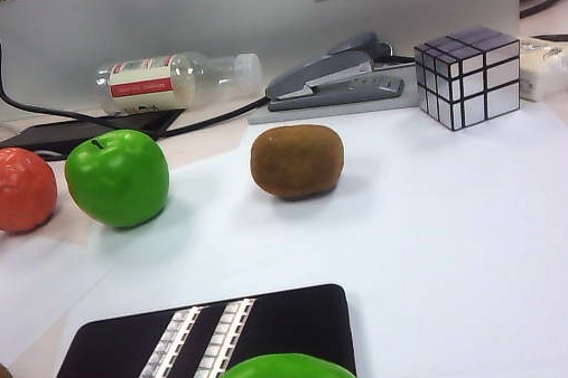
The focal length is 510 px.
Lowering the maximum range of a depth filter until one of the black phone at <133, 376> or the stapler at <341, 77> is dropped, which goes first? the stapler
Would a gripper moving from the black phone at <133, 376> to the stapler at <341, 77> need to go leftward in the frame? no
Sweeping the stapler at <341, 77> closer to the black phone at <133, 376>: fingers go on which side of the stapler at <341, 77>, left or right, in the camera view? right
